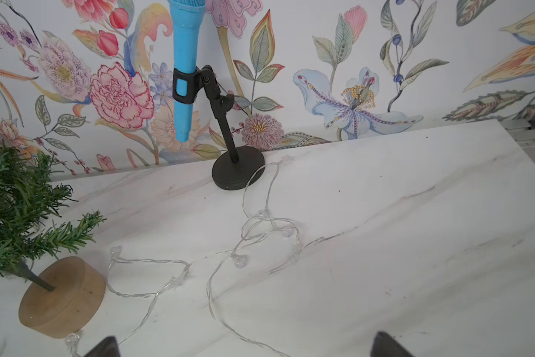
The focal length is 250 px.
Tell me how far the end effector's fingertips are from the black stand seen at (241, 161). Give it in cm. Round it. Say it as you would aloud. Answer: forty-three centimetres
